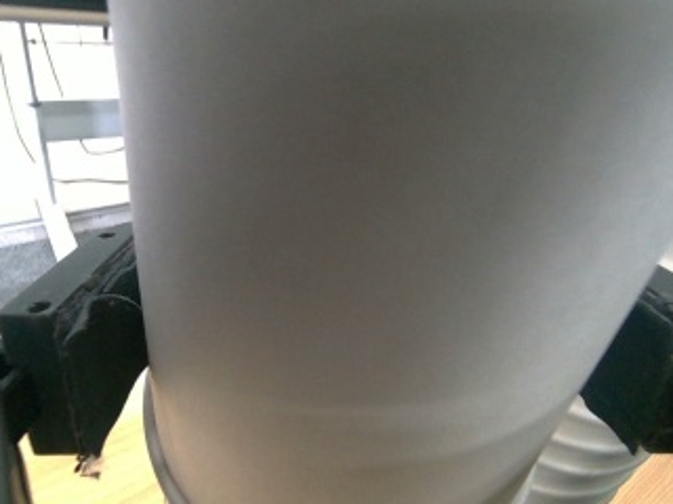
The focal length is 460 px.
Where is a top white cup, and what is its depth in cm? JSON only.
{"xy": [377, 240], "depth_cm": 4.4}
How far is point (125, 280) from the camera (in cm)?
7.8
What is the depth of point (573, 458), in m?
0.148
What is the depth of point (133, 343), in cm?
8.0
